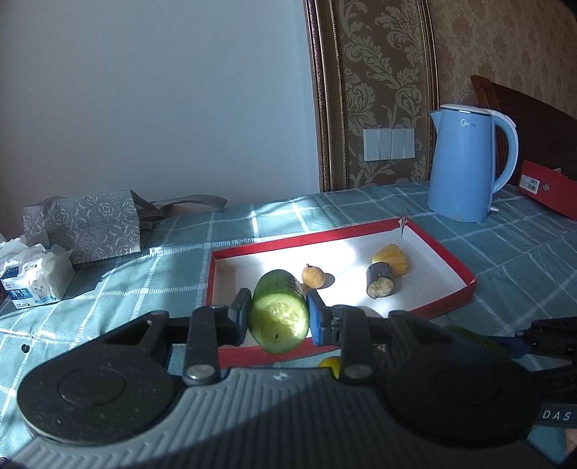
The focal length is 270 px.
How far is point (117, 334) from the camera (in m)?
0.076
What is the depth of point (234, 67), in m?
0.607
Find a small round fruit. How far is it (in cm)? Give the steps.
Location: (313, 277)
Opposite edges: (302, 273), (325, 280)
Span in pixels = √((325 - 302)² + (280 - 273)²) = 24 px
Real span ≈ 3.0 cm
Depth = focal length × real span / span in pixels = 270 × 3.0 / 24 = 33.8 cm
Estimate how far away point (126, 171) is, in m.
0.670
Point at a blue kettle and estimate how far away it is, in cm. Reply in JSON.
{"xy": [463, 184], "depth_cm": 43.7}
